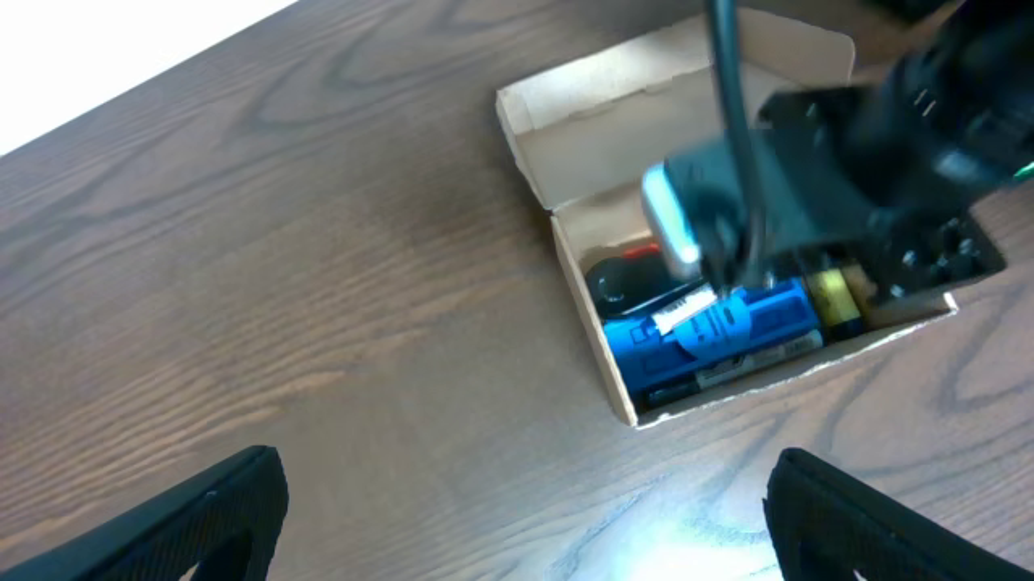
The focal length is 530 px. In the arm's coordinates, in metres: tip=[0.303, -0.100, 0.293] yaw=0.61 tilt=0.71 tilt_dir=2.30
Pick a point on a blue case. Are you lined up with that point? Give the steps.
Blue case: pixel (766, 315)
Going straight down, the gripper lands at: (558, 437)
Gap right in the picture: about 0.147 m
Gap up in the picture: about 0.085 m
Picture right, in the arm's axes = (cos(yaw), sin(yaw)) = (cos(0.61), sin(0.61)) = (0.820, 0.573)
Picture up, in the arm's axes = (-sin(yaw), cos(yaw)) = (-0.573, 0.820)
Move = gap right * picture right + gap up * picture up = 0.147 * (0.820, 0.573) + 0.085 * (-0.573, 0.820) = (0.072, 0.154) m
Target = tip + move = (0.303, -0.100) + (0.072, 0.154) = (0.375, 0.054) m
Length of the move = sqrt(0.072^2 + 0.154^2) = 0.170 m
Lined up (within 0.02 m)? 0.170 >= 0.02, so no
